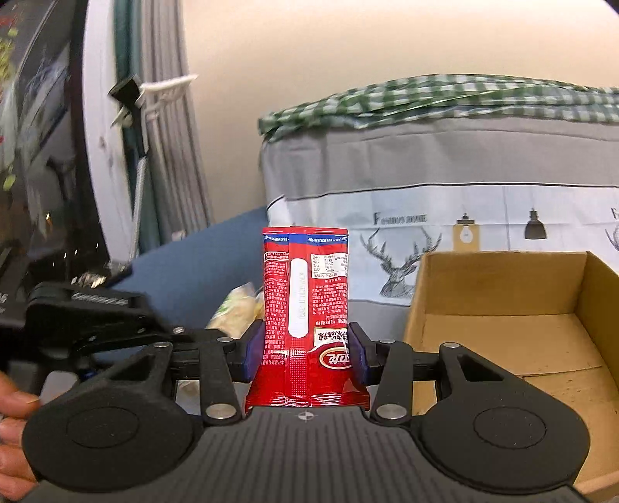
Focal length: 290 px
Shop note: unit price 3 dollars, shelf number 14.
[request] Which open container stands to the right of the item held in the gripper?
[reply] An open cardboard box stands to the right of it.
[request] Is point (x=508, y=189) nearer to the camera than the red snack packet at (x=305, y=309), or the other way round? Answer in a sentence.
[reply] From the camera's viewpoint, the closer of the red snack packet at (x=305, y=309) and point (x=508, y=189) is the red snack packet at (x=305, y=309).
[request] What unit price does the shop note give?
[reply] The unit price is 3 dollars.
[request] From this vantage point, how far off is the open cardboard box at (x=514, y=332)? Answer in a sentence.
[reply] The z-distance from the camera to the open cardboard box at (x=514, y=332) is 32.3 cm.
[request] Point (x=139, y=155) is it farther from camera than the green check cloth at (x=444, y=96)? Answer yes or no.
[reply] Yes
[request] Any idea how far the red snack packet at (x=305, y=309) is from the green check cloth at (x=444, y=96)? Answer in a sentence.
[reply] The estimated distance from the green check cloth at (x=444, y=96) to the red snack packet at (x=305, y=309) is 66.1 cm.
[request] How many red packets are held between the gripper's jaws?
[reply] There is one red packet between the jaws.
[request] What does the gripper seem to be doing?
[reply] It seems to be holding a packaged item, perhaps to put it into a container.
